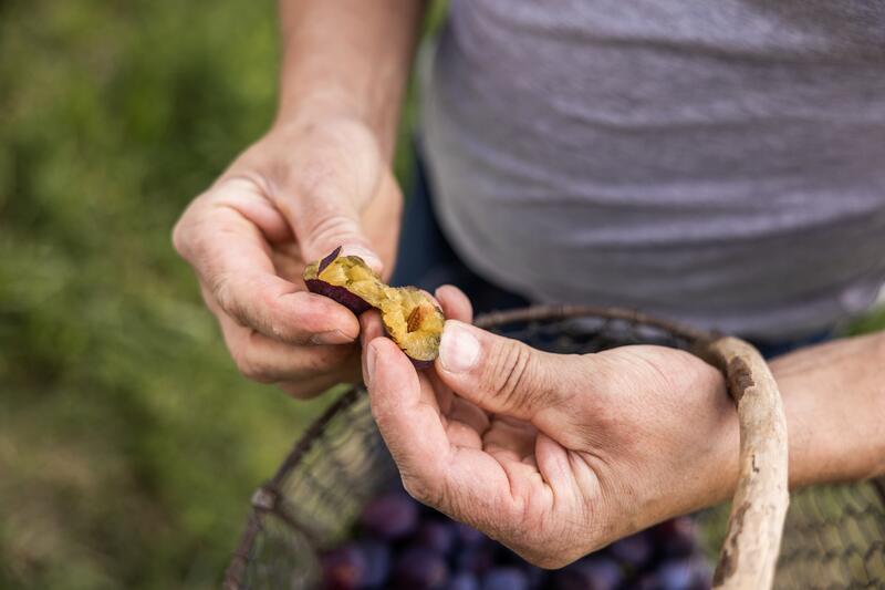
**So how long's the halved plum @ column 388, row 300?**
0.060 m

